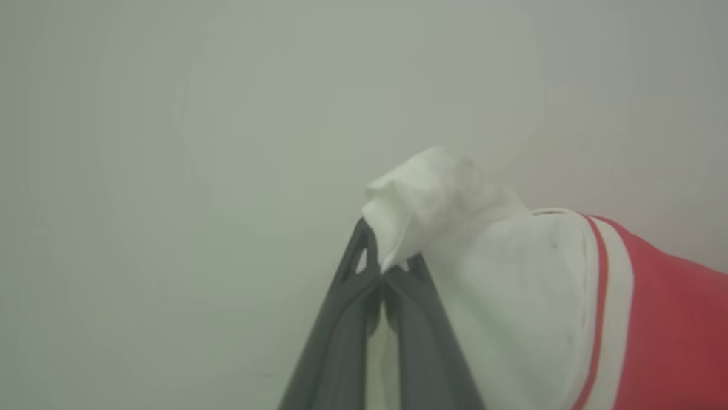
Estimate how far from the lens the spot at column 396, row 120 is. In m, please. 0.241 m.
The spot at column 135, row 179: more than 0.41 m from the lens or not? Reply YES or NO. NO.
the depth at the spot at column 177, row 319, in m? 0.283 m.
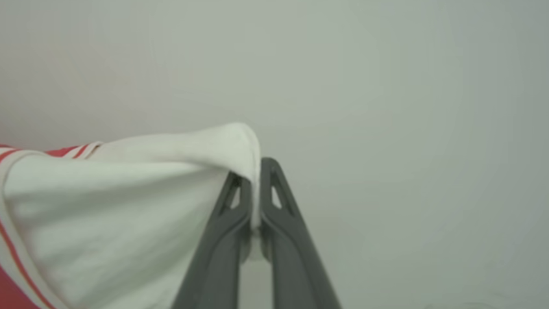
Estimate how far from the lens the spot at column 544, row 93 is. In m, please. 0.273 m.
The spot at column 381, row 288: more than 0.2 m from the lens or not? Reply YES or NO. YES.
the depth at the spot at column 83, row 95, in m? 0.253 m.
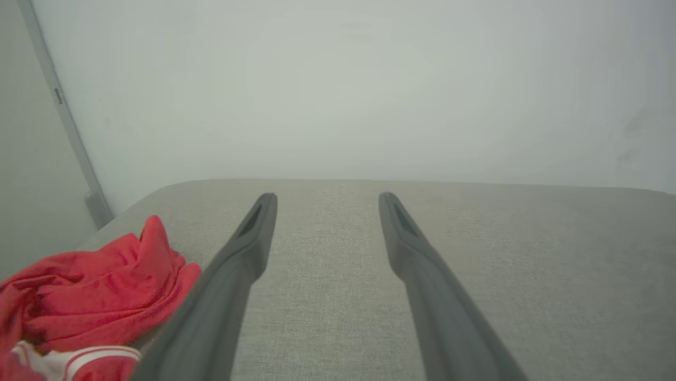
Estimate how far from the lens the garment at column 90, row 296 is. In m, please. 0.201 m.
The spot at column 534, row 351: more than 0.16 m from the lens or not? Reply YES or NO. YES.
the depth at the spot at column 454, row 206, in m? 0.406 m.
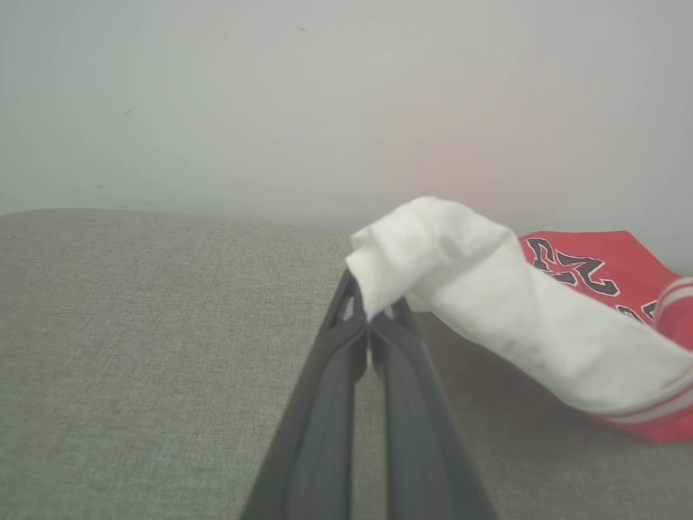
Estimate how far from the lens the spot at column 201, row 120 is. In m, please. 0.448 m.
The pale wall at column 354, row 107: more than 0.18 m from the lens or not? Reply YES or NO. YES.
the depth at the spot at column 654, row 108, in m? 0.408 m.
